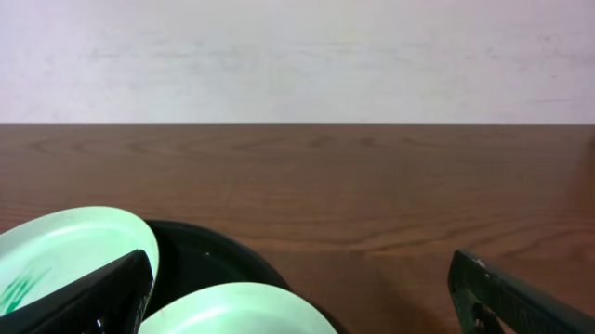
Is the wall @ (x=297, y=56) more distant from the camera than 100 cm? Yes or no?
No
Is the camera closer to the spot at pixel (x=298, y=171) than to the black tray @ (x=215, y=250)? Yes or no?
No
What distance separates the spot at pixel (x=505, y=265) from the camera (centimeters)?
Roughly 29.9 cm from the viewpoint.
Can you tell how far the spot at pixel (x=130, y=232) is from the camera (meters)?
Estimated at 0.314 m.
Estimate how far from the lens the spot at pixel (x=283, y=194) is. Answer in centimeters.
About 41.0 cm from the camera.
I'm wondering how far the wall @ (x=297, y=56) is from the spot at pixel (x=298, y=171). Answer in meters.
roughly 0.220 m
